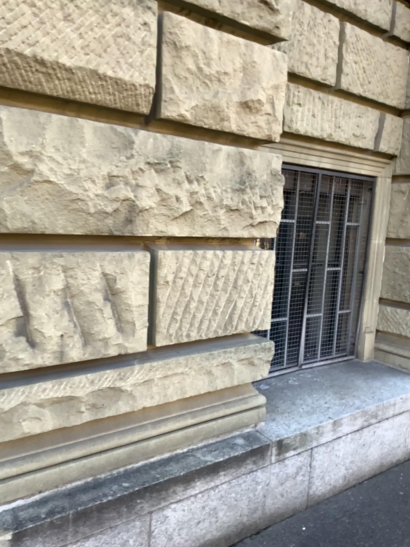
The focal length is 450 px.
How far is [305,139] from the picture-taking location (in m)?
3.02

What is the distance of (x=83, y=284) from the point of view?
5.86 ft

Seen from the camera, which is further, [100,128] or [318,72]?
[318,72]

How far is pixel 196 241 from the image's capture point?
2.17m

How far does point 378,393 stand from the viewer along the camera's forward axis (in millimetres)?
3086

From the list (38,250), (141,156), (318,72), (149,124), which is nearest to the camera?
(38,250)

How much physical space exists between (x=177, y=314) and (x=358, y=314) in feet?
7.39

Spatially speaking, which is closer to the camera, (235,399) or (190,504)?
(190,504)

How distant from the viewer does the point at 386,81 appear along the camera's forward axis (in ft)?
11.4

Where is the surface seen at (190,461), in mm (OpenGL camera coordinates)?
(-67, -921, -2135)

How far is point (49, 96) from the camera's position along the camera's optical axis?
1.69 m

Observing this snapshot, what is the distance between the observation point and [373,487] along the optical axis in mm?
2896

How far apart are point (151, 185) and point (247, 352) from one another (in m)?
1.02

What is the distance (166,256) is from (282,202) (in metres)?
1.25

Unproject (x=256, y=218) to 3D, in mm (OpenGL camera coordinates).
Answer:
(267, 254, -2303)

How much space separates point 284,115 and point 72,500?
234 cm

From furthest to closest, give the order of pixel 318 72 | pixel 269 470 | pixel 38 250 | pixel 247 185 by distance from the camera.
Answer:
pixel 318 72 > pixel 269 470 > pixel 247 185 > pixel 38 250

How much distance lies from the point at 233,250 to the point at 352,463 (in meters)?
1.71

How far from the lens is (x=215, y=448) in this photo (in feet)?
7.39

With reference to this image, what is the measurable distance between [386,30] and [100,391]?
333 cm

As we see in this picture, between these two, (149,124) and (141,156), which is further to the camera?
(149,124)

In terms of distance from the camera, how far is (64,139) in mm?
1684

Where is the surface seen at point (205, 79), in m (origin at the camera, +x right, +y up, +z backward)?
(0.00, 0.86, -2.06)
